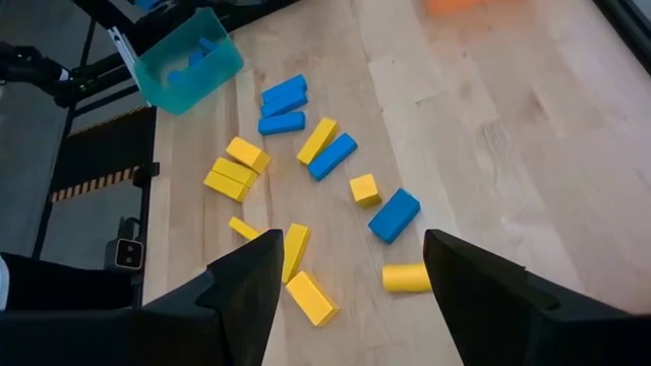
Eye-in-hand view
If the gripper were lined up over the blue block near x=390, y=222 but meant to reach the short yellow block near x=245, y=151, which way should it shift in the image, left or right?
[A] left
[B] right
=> A
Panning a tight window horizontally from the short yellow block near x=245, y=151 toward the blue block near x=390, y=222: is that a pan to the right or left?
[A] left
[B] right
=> B
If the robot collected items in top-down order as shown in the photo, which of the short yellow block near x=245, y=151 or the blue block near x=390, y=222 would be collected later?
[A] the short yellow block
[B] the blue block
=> B
